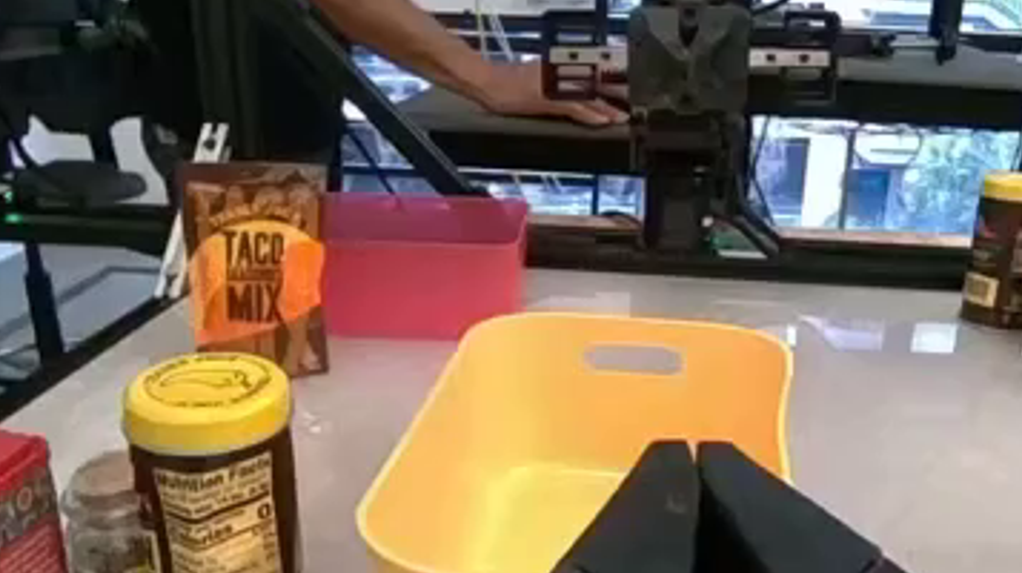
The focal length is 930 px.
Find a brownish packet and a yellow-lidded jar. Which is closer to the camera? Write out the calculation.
Brownish packet: at (247, 201), depth ≈ 52.0 cm
Yellow-lidded jar: at (210, 402), depth ≈ 27.8 cm
Depths: 27.8 < 52.0
Closer: yellow-lidded jar
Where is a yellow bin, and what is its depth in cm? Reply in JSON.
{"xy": [568, 388], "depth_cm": 45.5}
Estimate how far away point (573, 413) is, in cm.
45.8
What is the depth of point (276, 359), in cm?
54.3
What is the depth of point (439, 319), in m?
0.609
